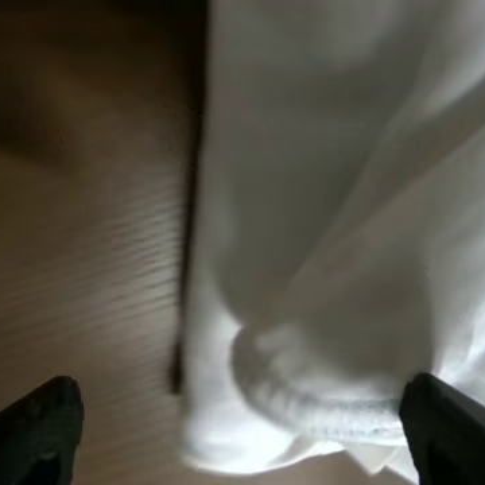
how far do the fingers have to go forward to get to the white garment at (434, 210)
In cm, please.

3.2 centimeters

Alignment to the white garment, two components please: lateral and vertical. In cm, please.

right 4.9 centimeters; up 3.1 centimeters

